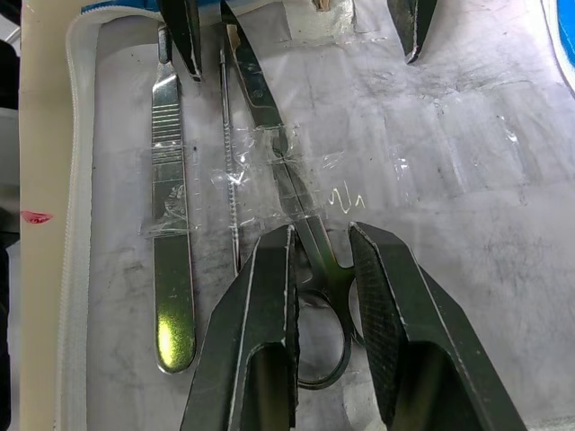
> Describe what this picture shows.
Dark gripper jaws reach over metal tools, including a pair of scissors and a flat handle, held under clear plastic on a worn pale surface.
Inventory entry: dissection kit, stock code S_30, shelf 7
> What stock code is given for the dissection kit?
The stock code for the dissection kit is S_30.
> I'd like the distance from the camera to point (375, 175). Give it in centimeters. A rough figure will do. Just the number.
11
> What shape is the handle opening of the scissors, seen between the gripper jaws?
A rounded loop
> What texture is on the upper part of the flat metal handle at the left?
It has a row of ridges running across it.
